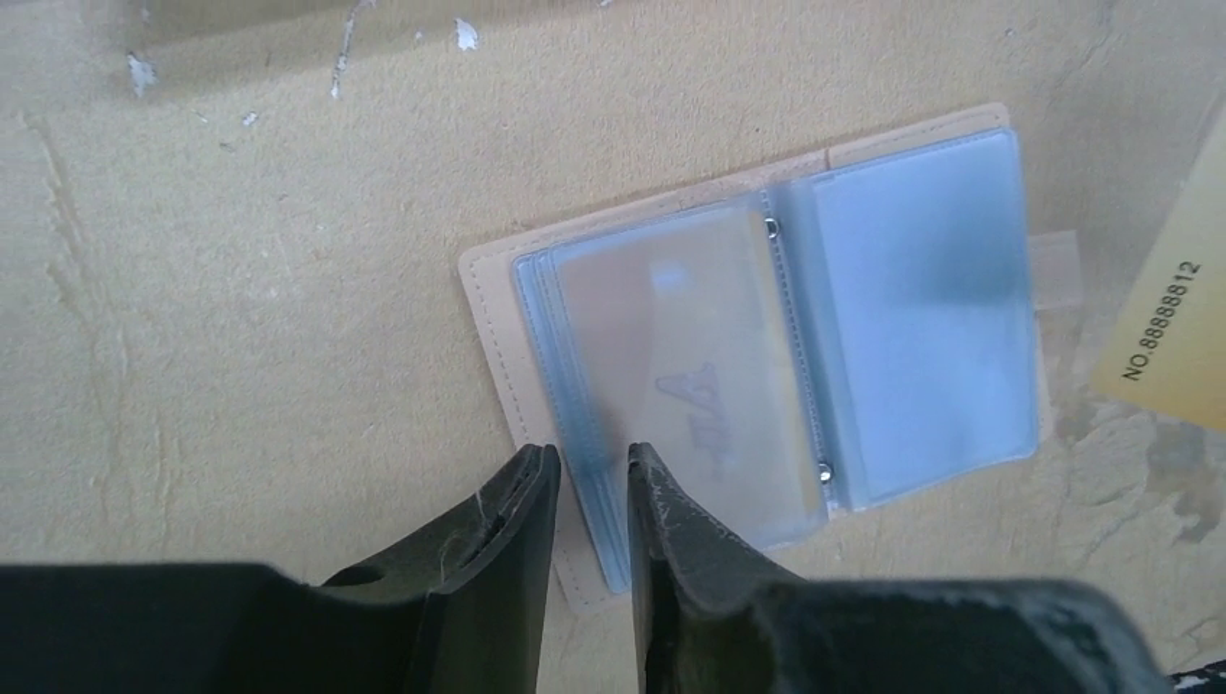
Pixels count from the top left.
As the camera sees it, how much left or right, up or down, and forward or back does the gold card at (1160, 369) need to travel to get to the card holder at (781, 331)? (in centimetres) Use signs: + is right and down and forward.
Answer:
-13.5, -1.1, -3.3
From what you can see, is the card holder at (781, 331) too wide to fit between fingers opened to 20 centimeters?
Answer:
no
